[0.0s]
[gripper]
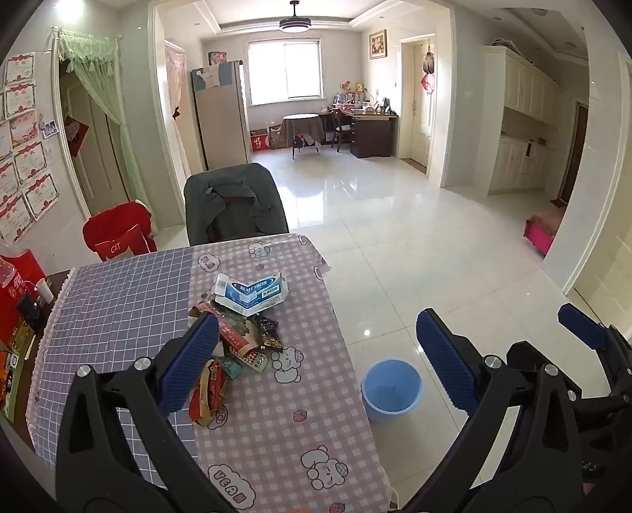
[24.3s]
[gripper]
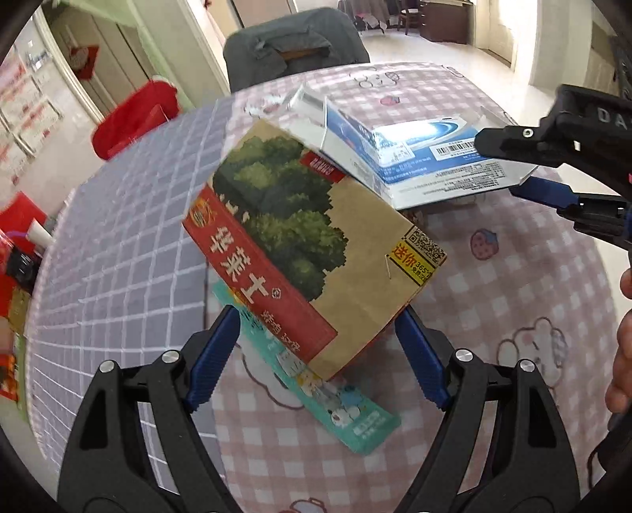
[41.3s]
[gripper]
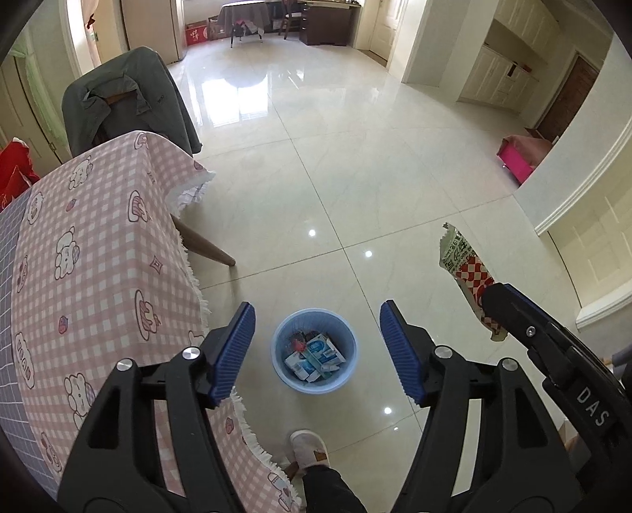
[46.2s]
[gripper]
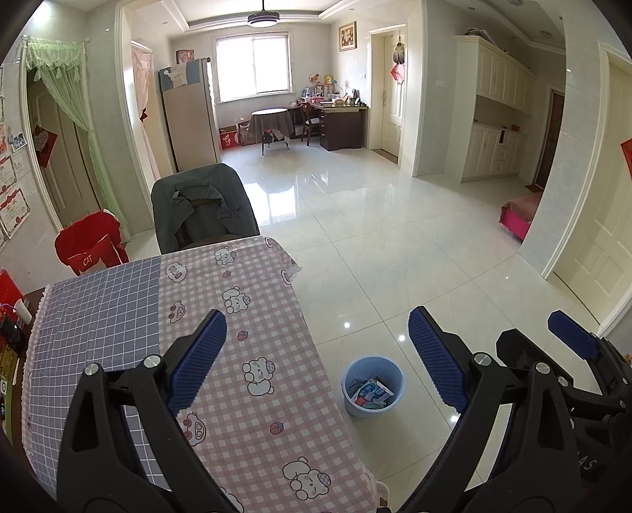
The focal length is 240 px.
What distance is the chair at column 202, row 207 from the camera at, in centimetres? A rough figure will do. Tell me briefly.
122 cm.

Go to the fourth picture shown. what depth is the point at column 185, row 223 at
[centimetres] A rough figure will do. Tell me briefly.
Estimated at 124 cm.

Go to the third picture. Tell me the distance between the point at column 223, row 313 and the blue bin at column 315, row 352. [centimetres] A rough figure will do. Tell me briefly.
Straight line: 40 cm.

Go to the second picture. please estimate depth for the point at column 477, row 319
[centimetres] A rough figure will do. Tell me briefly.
Depth: 12 cm.

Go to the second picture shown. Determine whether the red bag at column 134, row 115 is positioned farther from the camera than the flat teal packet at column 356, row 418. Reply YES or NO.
YES.

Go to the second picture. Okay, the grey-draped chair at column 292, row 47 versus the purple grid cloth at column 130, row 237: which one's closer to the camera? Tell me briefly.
Should be the purple grid cloth.

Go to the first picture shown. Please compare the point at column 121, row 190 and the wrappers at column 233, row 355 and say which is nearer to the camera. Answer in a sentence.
It looks like the wrappers at column 233, row 355 is nearer.

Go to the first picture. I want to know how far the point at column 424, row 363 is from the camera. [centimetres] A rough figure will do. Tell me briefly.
108 cm from the camera.

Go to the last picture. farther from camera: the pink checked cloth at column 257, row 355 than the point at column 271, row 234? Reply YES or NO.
NO.

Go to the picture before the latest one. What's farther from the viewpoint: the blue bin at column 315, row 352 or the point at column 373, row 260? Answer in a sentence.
The point at column 373, row 260 is the more distant one.

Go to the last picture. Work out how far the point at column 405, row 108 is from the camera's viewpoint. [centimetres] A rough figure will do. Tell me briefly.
Around 270 cm.

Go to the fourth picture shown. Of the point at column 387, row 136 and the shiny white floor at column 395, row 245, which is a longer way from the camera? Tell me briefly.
The point at column 387, row 136.

